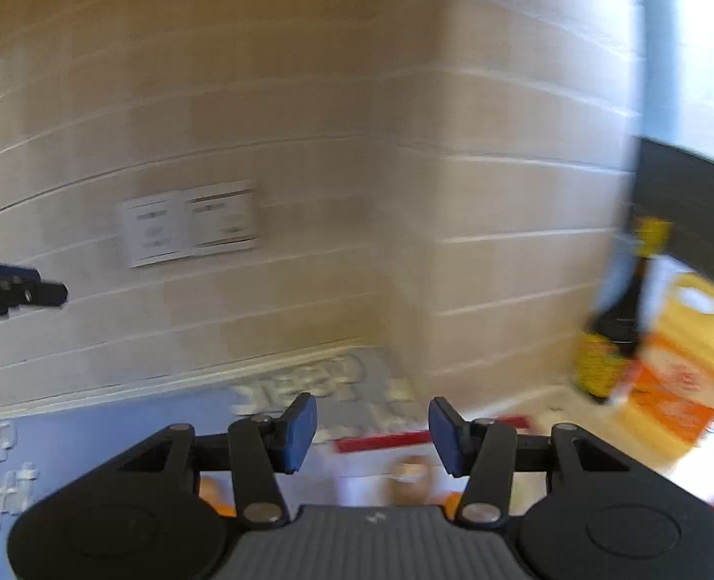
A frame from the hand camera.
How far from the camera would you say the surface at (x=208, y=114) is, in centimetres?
38.3 cm
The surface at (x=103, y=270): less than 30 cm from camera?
no
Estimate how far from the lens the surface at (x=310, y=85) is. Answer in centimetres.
41.0 cm
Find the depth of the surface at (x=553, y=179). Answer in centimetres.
34.8 cm
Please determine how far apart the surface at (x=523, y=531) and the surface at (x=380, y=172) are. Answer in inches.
16.0 in
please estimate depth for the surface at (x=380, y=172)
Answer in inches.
16.3 in
